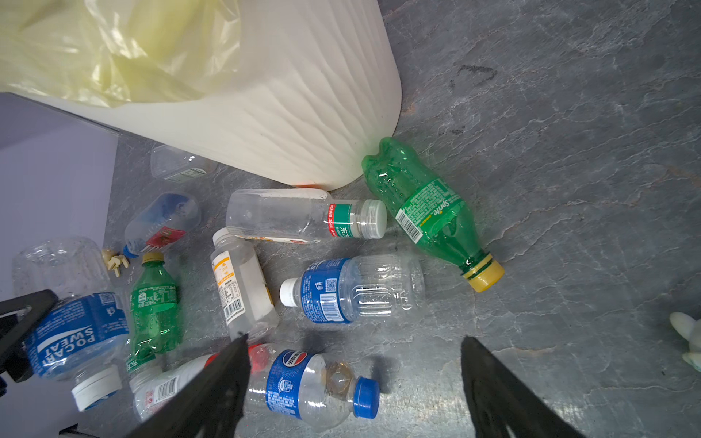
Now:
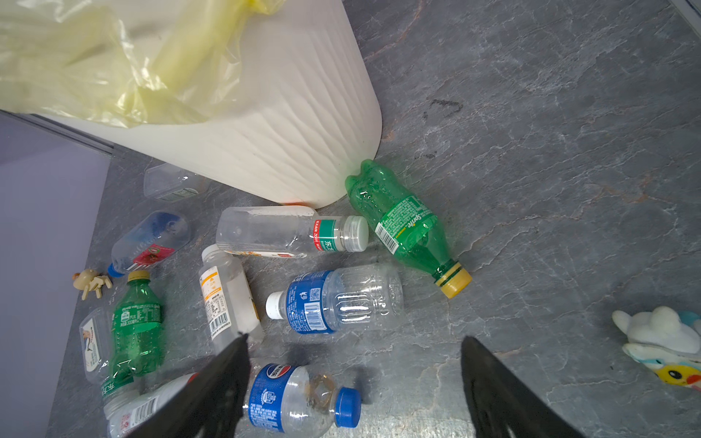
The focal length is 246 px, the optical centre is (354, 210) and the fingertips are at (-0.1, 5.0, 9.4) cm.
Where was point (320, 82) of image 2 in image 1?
[335, 46]
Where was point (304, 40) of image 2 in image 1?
out of view
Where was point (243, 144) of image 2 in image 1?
[248, 123]
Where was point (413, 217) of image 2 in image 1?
[440, 204]
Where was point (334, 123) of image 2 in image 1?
[351, 95]
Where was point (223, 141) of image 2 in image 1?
[225, 120]
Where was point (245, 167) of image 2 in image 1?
[252, 148]
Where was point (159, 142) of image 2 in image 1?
[152, 122]
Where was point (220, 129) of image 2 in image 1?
[221, 106]
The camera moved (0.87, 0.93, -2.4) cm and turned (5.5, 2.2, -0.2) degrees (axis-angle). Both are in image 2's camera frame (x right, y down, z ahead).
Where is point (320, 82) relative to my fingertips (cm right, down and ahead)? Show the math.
In image 1: (335, 46)
Lens distortion: small
Without the rotation = (335, 46) rotated by (-5.5, -2.2, 0.2) degrees = (327, 78)
Shift in x = 327 - 320 = 7 px, too small to triangulate
Depth by eye ~ 20.6 cm
Right of the camera ~ -2.9 cm
Down from the camera ~ -10.1 cm
From the fingertips = (right, down, depth) - fingertips = (-2.9, -10.1, 20.6) - (-0.1, 5.0, 9.4) = (-2.8, -15.1, 11.2) cm
If I closed now, would that point be between the fingertips? no
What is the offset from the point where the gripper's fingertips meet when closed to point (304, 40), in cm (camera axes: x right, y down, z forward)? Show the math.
In image 1: out of view, so can't triangulate
Depth by eye ~ 17.4 cm
Right of the camera ~ -3.6 cm
Down from the camera ~ -11.3 cm
From the fingertips = (right, down, depth) - fingertips = (-3.6, -11.3, 17.4) - (-0.1, 5.0, 9.4) = (-3.5, -16.3, 8.0) cm
If I closed now, would that point be between the fingertips? no
